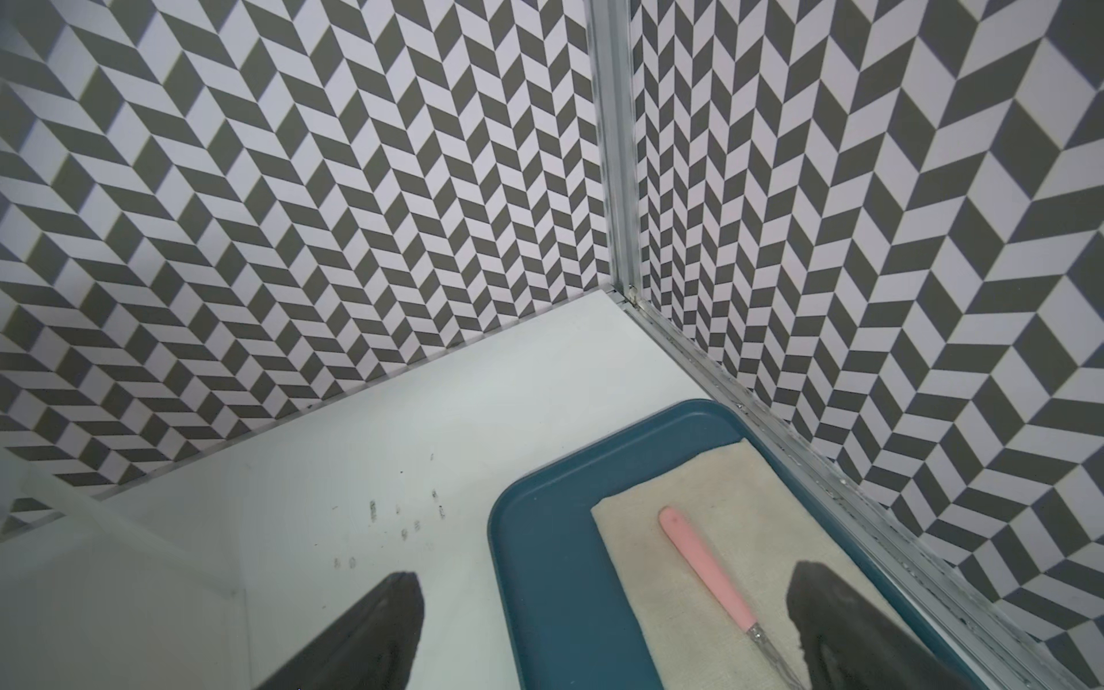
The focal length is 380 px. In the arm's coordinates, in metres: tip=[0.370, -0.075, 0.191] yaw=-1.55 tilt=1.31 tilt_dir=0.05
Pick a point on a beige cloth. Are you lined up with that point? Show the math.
Beige cloth: at (746, 507)
Spot straight below the gripper: below the image
Offset right in the image ≈ 0.100 m
Offset up in the image ≈ 0.116 m
Image right, in the arm's axes = (cos(yaw), sin(yaw)) = (cos(-1.55), sin(-1.55)) = (0.021, -1.000)
Image up, in the arm's axes = (-sin(yaw), cos(yaw)) = (1.000, 0.021)
Move = offset right × image right + offset up × image up = 0.100 × (0.021, -1.000) + 0.116 × (1.000, 0.021) = (0.118, -0.098) m
Goal = tip + move = (0.370, -0.075) + (0.118, -0.098) = (0.488, -0.173) m
Distance to move = √(0.118² + (-0.098)²) = 0.153 m
Lined up (within 0.02 m)? 0.153 ≥ 0.02, so no
